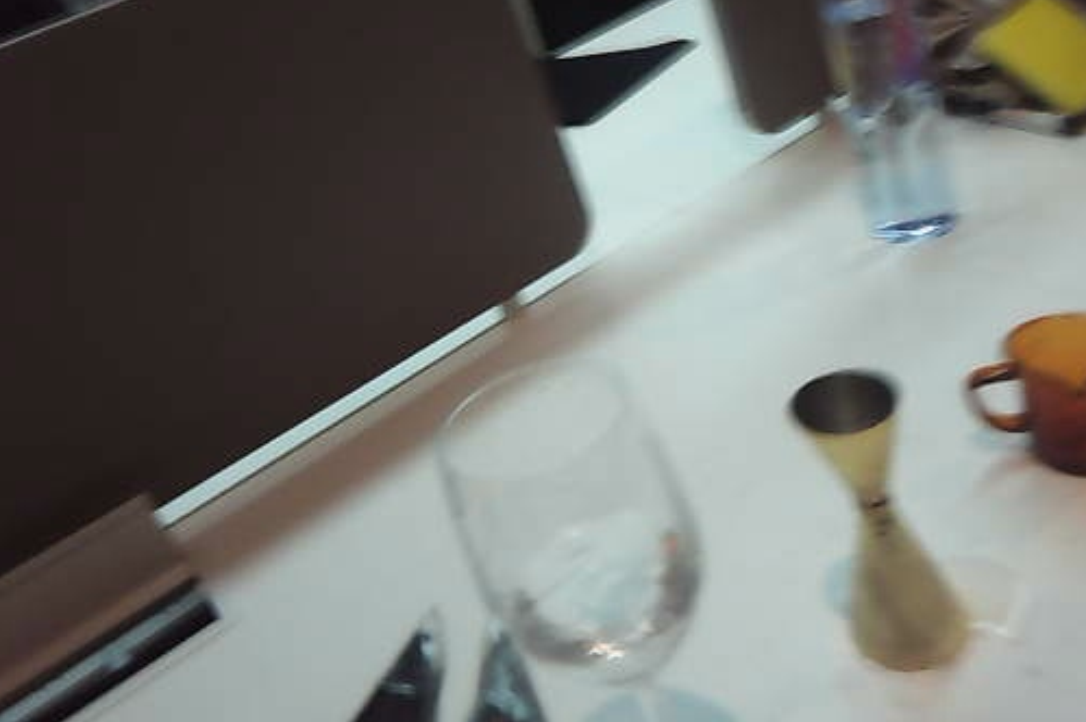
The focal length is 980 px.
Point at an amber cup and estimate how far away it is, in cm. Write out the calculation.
Position in the image: (1067, 357)
Edges: (1051, 316), (1051, 466)
Apparent span = 466 - 316 = 150 px
Actual span ~ 7.8 cm
Depth = focal length * actual span / apparent span = 980 * 7.8 / 150 = 51.0 cm
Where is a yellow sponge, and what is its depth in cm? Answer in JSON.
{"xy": [1043, 42], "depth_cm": 81.0}
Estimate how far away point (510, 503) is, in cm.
29.8
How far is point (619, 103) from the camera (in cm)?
124.0
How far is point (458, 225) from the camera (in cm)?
75.9
